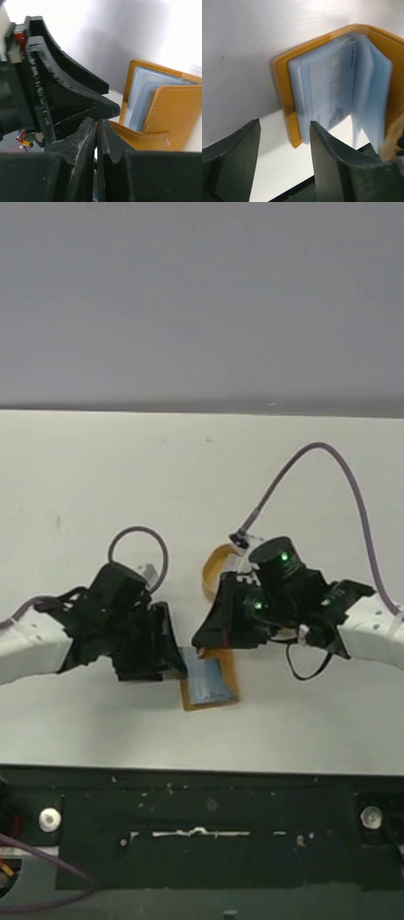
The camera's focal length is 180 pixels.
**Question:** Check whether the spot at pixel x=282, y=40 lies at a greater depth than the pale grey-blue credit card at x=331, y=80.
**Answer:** No

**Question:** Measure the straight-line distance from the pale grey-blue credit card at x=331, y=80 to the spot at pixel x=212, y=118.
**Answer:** 0.102 m

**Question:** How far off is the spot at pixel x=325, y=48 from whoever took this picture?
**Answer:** 0.146 m

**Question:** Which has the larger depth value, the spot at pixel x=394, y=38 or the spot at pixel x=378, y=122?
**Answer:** The spot at pixel x=378, y=122

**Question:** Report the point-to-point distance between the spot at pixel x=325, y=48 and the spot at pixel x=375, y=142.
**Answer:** 0.100 m

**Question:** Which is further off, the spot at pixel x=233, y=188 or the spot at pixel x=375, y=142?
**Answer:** The spot at pixel x=375, y=142

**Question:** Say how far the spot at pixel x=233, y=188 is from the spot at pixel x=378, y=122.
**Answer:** 0.132 m

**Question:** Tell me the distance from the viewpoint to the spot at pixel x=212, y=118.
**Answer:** 0.129 m

